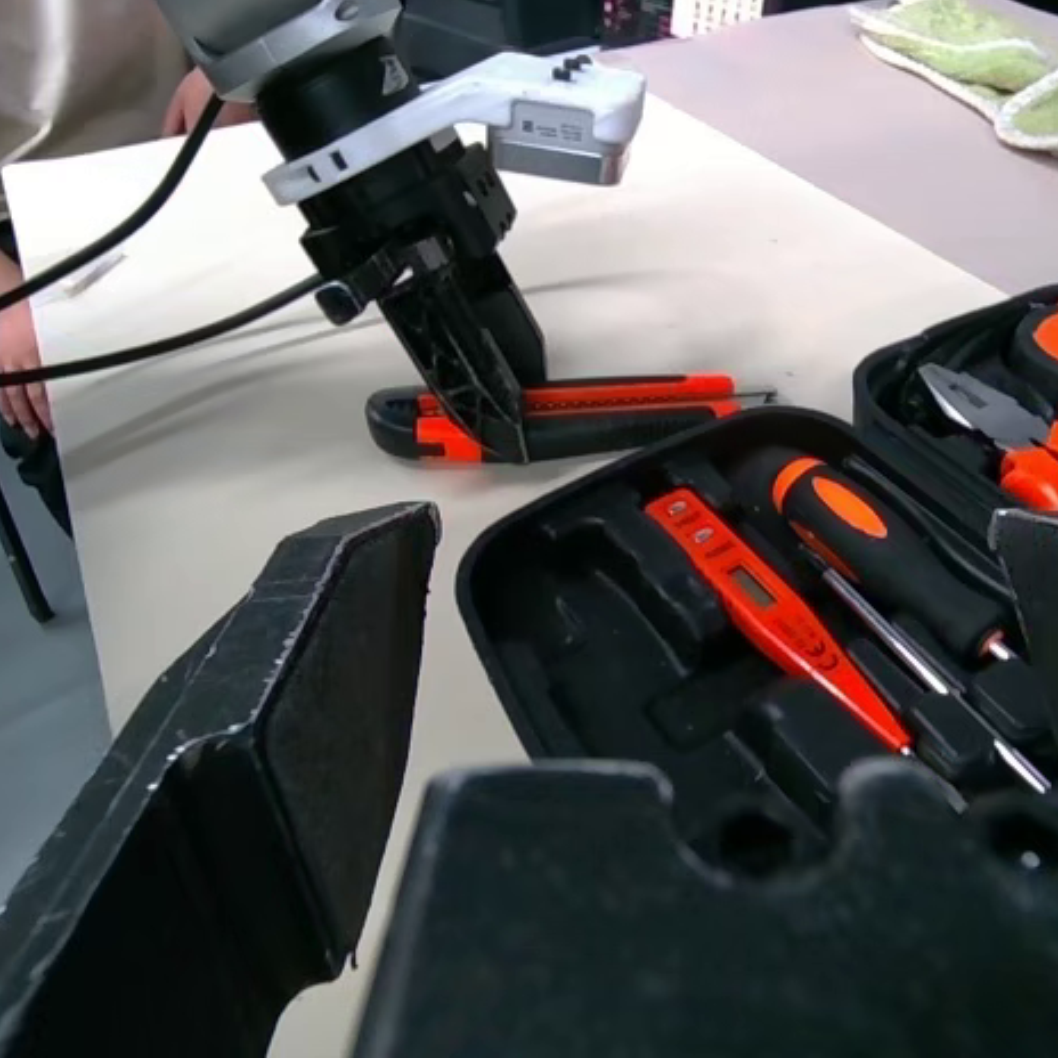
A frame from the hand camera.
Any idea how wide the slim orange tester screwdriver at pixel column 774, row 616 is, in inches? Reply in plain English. 0.7 in, roughly.
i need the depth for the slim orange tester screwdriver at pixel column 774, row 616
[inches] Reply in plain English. About 9.6 in from the camera.
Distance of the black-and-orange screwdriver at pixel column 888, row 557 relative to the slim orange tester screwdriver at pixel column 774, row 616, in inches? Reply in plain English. About 1.5 in.
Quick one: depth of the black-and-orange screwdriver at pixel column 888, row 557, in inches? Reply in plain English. Somewhere near 10.1 in.
